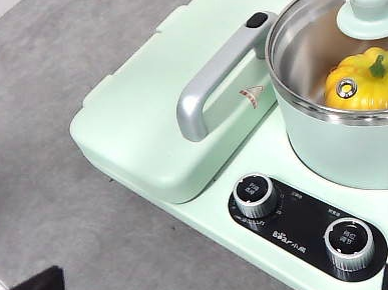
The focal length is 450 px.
In the plane normal to the approach direction, the tool must move to align with the pumpkin at column 379, row 80 by 0.121 m to the right and 0.012 m up.
The along-axis distance from the fingertips to the pumpkin at column 379, row 80 works out to 0.246 m.
